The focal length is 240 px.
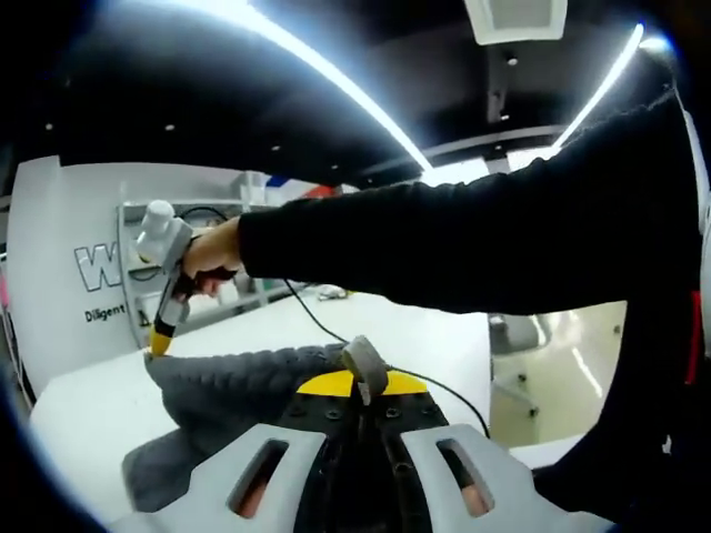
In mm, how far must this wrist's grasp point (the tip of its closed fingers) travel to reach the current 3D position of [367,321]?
580

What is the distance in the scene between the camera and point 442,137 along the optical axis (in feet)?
13.307

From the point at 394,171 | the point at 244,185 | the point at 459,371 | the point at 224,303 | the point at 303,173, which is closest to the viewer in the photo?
the point at 459,371

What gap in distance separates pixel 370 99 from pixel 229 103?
1.539m

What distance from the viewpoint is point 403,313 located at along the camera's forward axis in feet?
2.284

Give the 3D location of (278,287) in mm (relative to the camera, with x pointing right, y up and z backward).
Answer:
(-1059, -275, -2939)

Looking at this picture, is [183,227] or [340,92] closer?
[183,227]

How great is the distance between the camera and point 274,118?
234.4cm

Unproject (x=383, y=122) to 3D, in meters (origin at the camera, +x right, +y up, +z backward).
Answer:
(0.319, 1.883, -2.680)

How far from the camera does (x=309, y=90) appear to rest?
208.3 cm

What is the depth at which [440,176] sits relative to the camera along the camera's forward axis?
538.1 centimetres

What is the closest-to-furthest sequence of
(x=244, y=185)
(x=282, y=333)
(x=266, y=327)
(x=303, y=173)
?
(x=282, y=333), (x=266, y=327), (x=244, y=185), (x=303, y=173)

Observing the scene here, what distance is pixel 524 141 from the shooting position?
4033 millimetres

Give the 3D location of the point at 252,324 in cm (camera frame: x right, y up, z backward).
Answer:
(-45.1, -24.9, -90.2)

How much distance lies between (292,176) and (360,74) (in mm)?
2401

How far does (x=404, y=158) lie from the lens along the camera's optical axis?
15.619 feet

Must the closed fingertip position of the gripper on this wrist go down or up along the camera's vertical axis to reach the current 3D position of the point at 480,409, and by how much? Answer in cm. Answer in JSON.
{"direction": "down", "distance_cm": 12.1}

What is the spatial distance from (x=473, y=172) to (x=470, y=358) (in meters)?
5.843

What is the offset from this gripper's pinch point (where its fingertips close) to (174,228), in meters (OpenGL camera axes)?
(-0.214, 0.095, -0.087)

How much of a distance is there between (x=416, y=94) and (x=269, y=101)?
1.991 m

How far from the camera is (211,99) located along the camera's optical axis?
156.3cm

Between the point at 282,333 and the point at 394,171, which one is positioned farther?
the point at 394,171

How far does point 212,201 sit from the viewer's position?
6.800 feet

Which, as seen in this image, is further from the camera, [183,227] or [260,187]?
[260,187]

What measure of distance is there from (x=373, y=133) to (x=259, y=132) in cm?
189.2

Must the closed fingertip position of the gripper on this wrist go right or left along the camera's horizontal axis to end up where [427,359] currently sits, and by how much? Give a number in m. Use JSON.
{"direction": "right", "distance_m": 0.123}

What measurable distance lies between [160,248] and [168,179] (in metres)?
3.010
